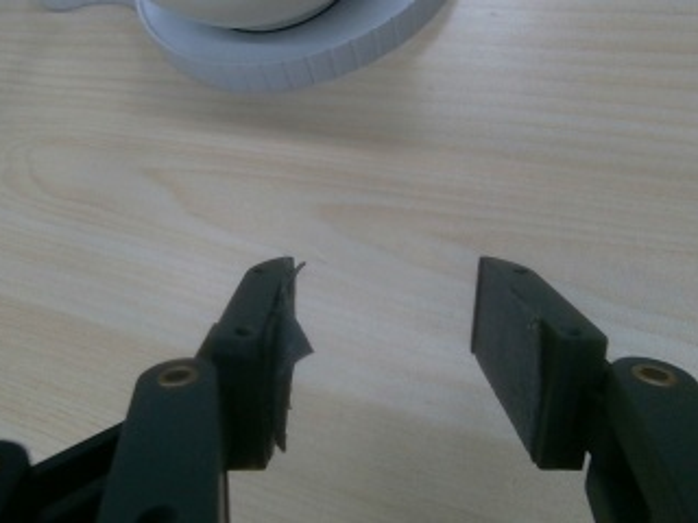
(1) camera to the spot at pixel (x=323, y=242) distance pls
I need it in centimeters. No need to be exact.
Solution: about 18 centimeters
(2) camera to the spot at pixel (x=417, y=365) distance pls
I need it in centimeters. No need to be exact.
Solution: about 15 centimeters
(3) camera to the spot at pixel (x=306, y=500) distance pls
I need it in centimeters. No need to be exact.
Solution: about 14 centimeters
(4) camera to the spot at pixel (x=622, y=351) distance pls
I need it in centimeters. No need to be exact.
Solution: about 14 centimeters
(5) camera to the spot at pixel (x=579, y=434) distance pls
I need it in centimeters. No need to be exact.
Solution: about 8 centimeters
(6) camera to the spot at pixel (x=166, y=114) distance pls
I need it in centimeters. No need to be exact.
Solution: about 22 centimeters
